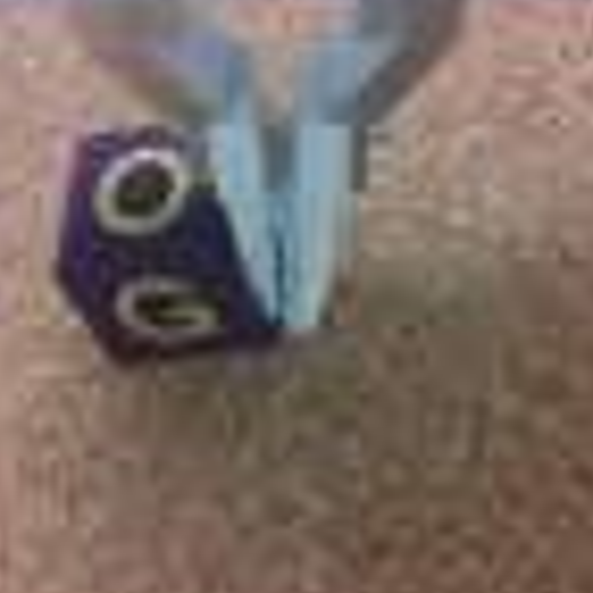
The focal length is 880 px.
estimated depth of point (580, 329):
172 mm
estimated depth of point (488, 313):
178 mm
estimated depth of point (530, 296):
178 mm
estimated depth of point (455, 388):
171 mm
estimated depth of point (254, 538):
163 mm
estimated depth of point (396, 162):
206 mm
